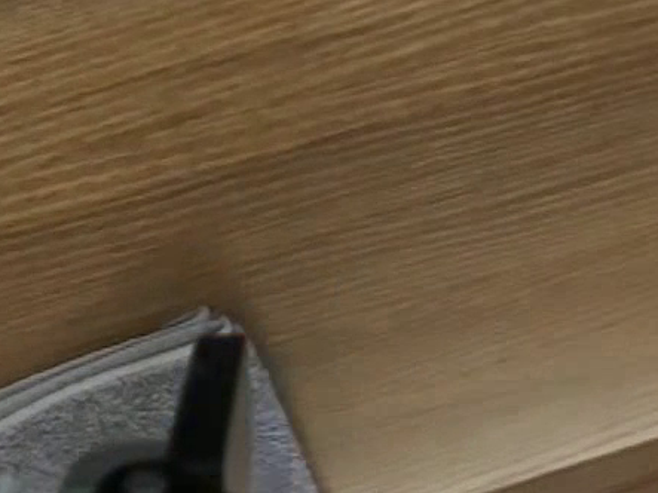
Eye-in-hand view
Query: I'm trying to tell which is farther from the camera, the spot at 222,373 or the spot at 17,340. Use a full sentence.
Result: From the camera's viewpoint, the farther of the spot at 222,373 and the spot at 17,340 is the spot at 17,340.
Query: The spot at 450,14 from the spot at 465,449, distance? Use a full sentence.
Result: Measured point to point, the spot at 450,14 and the spot at 465,449 are 7.2 inches apart.
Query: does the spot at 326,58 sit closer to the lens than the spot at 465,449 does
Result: Yes.
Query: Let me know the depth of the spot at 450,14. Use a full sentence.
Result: Looking through the camera, the spot at 450,14 is about 15.7 inches away.
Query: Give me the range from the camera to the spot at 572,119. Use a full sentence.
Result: The distance between the lens and the spot at 572,119 is 16.5 inches.
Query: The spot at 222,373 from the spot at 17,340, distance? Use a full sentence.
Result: The spot at 222,373 and the spot at 17,340 sit about 11.7 inches from each other.
